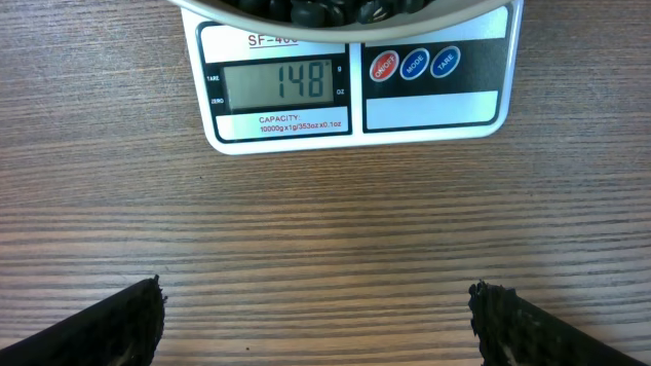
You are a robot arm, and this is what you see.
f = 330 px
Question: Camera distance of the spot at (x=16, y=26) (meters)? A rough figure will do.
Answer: 0.17 meters

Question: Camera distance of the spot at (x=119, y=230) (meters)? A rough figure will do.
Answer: 0.20 meters

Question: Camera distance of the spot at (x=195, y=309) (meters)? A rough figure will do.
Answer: 0.21 meters

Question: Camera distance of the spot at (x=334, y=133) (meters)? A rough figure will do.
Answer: 0.17 meters

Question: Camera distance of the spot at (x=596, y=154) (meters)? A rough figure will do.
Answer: 0.19 meters

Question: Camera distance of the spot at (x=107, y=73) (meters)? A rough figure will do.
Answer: 0.17 meters

